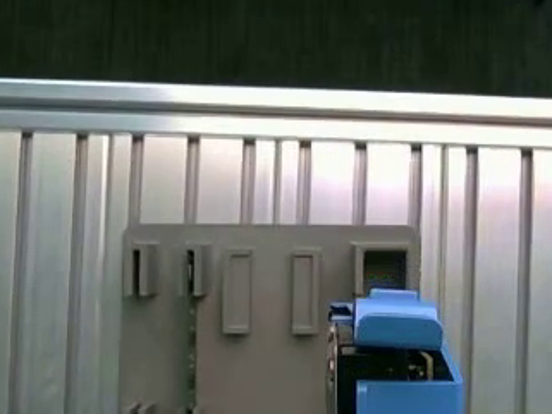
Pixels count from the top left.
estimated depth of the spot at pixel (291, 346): 46.5 cm
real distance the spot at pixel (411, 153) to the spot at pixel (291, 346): 16.1 cm
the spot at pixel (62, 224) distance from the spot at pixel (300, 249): 16.9 cm
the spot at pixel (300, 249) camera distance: 46.3 cm
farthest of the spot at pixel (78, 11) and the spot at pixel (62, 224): The spot at pixel (78, 11)
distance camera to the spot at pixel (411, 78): 130.6 cm
